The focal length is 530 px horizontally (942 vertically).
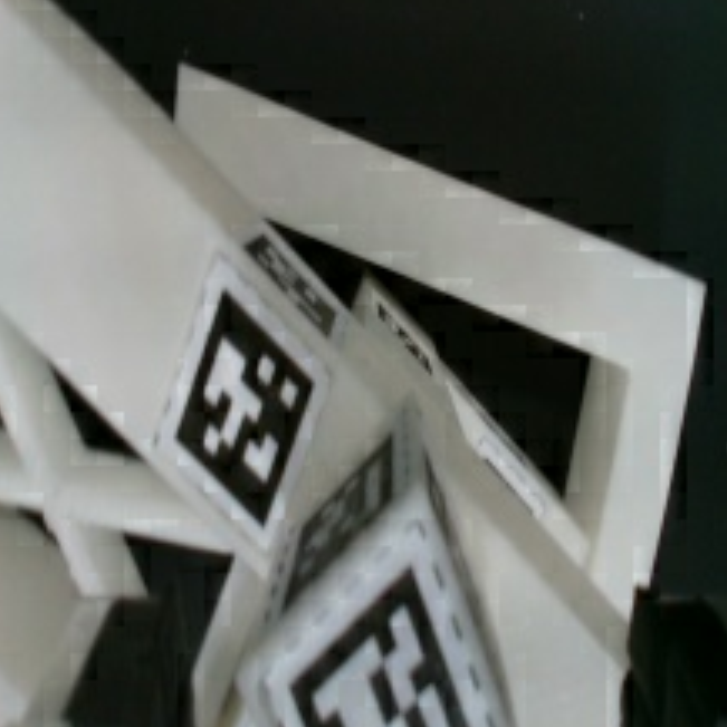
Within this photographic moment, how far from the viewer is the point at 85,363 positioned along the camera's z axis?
103mm

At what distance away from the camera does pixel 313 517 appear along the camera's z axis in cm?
9.9

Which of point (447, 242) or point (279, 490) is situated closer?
point (279, 490)

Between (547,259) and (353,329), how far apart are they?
0.255 feet

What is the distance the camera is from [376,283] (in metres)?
0.189

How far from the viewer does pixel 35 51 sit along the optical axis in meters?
0.097

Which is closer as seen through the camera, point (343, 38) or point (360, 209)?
point (360, 209)

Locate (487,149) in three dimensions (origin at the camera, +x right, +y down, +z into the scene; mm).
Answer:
(44, -43, 189)

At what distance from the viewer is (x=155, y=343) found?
102 mm

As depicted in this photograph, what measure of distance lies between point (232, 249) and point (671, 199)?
0.538 feet

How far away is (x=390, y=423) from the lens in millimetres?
101

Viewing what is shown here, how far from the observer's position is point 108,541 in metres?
0.123

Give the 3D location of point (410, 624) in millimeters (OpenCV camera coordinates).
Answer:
(6, 20, 73)

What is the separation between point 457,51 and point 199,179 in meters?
0.109

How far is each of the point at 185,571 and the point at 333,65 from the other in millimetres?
124

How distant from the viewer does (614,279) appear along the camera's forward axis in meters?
0.166

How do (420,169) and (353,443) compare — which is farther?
(420,169)

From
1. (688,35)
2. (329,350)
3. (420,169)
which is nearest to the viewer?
(329,350)

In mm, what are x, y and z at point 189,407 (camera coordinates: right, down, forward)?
(-34, 5, 104)

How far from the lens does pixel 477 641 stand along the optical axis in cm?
7.3

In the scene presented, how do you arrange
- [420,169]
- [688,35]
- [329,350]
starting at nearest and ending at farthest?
[329,350], [420,169], [688,35]

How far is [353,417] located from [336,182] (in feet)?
0.238

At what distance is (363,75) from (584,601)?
12.4 centimetres
